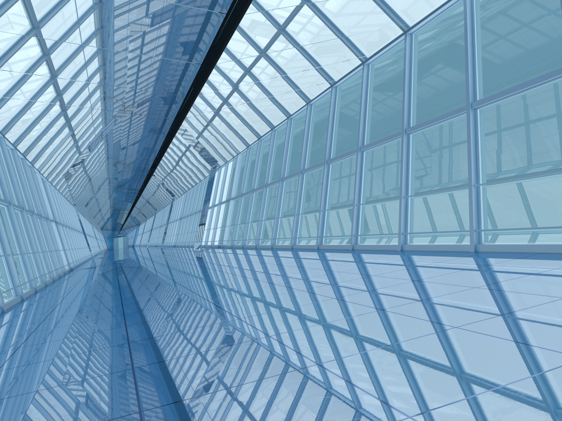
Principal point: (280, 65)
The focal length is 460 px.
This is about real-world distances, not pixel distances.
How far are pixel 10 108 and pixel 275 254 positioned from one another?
303 inches

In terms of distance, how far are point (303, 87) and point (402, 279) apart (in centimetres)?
782

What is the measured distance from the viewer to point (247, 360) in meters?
3.03

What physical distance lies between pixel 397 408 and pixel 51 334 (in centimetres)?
457

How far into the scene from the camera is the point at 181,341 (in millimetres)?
3847

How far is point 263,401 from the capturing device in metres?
2.30

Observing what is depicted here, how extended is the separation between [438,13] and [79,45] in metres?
6.92

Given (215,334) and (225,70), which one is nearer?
(215,334)

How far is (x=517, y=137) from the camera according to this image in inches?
1915

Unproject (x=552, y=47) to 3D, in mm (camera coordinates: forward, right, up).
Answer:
(53238, 31157, 2054)

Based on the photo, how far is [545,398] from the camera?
1895mm

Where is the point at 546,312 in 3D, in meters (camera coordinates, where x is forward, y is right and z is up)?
(3.14, 1.79, -1.67)

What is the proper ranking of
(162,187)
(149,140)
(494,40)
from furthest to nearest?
(494,40) > (162,187) > (149,140)

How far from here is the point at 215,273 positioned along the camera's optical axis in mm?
9564

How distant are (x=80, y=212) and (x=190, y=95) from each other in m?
34.2

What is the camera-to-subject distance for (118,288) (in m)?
9.41

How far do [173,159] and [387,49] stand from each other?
10.6 metres

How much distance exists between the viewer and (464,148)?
4558 cm

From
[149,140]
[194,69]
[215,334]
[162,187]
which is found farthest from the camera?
[162,187]

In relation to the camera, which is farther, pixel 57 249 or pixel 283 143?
pixel 283 143

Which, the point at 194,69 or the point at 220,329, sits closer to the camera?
the point at 220,329

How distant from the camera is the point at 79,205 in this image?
38.7 meters

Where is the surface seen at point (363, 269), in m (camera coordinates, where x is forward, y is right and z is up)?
(6.71, 1.18, -2.95)
